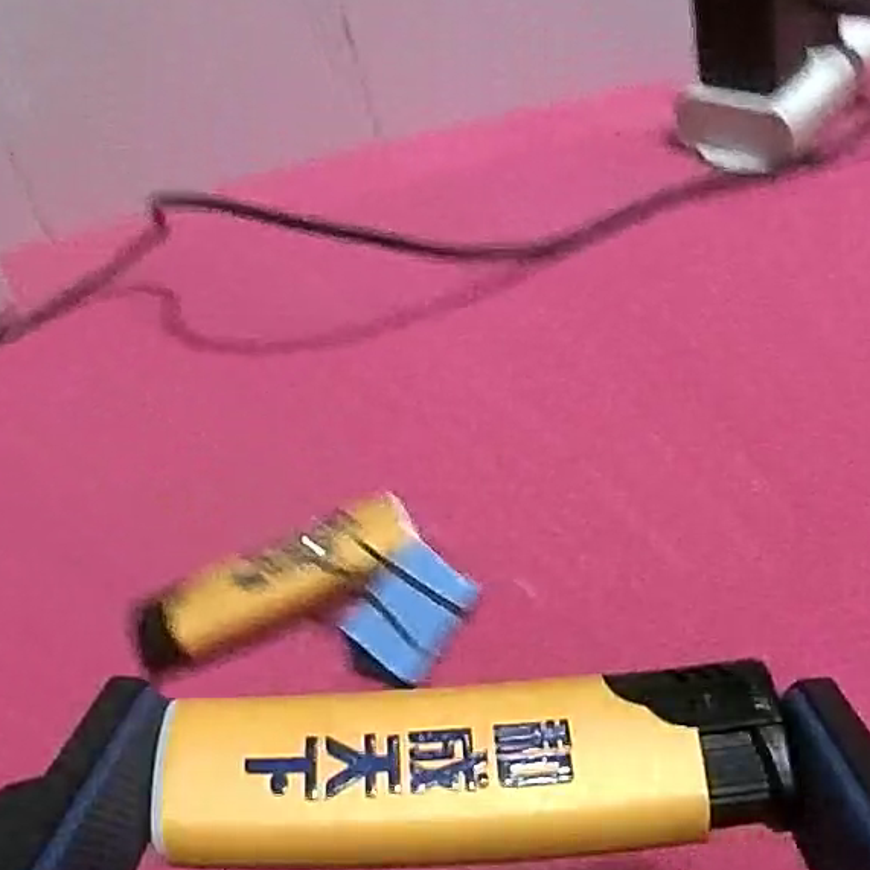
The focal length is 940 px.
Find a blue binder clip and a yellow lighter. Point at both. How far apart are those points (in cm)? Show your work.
Blue binder clip: at (412, 610), depth ≈ 21.8 cm
Yellow lighter: at (435, 773), depth ≈ 10.4 cm
Difference across the image ≈ 1.0 cm
Depth difference = 21.8 - 10.4 = 11.4 cm
Total distance = sqrt(difference across the image^2 + depth difference^2) = sqrt(1.0^2 + 11.4^2) = 11.4 cm
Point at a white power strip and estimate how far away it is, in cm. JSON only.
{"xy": [770, 115], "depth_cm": 34.9}
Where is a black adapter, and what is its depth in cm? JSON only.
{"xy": [747, 8], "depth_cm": 33.0}
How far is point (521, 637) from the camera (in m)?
0.219
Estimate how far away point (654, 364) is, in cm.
28.5
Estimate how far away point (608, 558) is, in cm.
23.1
